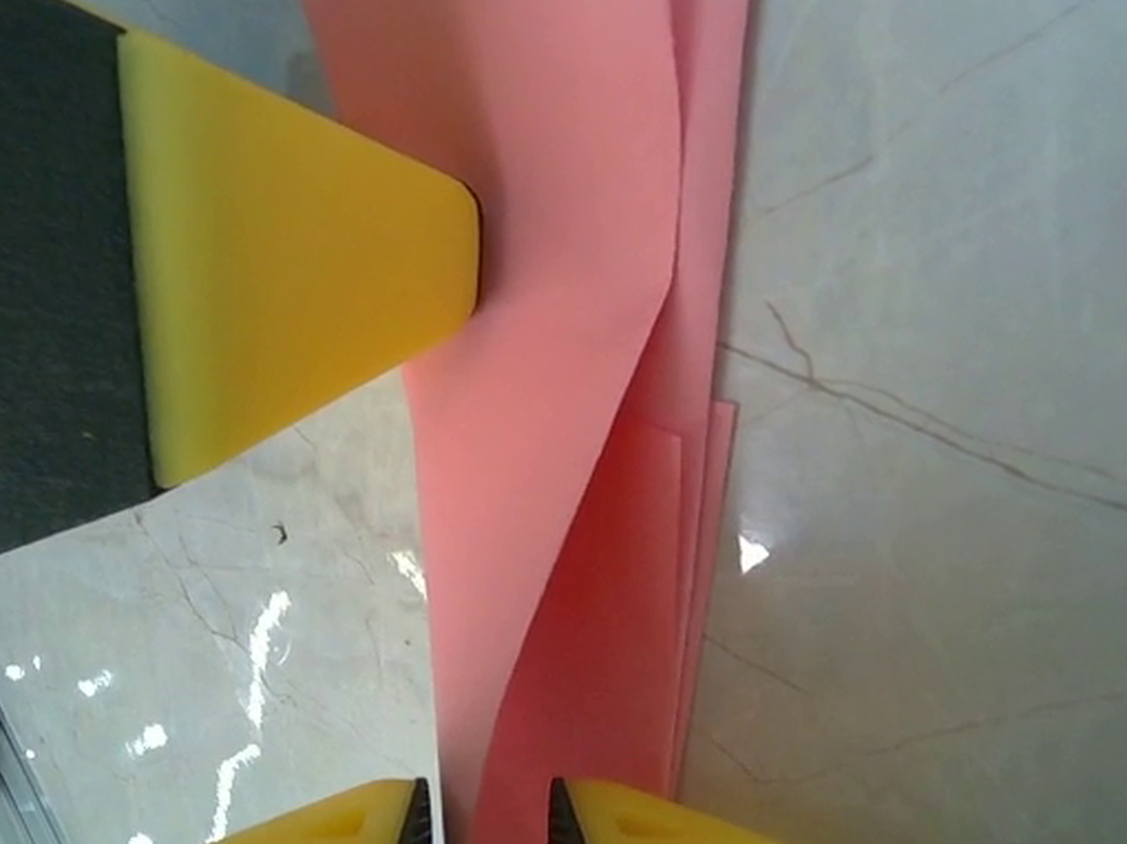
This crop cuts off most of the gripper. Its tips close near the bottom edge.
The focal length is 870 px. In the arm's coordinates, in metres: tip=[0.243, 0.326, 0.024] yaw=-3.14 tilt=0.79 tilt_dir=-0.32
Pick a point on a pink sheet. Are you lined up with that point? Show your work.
Pink sheet: pixel (566, 85)
Spot straight below the gripper: (546, 787)
Offset right in the picture ≈ 0.002 m
Offset up in the picture ≈ 0.074 m
Picture right, in the arm's axes = (cos(yaw), sin(yaw)) = (cos(-3.14), sin(-3.14)) = (-1.000, -0.002)
Picture up, in the arm's axes = (-sin(yaw), cos(yaw)) = (0.002, -1.000)
Move = offset right · picture right + offset up · picture up = 0.002 · (-1.000, -0.002) + 0.074 · (0.002, -1.000) = (-0.002, -0.074) m
Goal = tip + move = (0.243, 0.326) + (-0.002, -0.074) = (0.241, 0.252) m
Length of the move = √((-0.002)² + (-0.074)²) = 0.074 m
Lined up (within 0.02 m)? 0.074 ≥ 0.02, so no
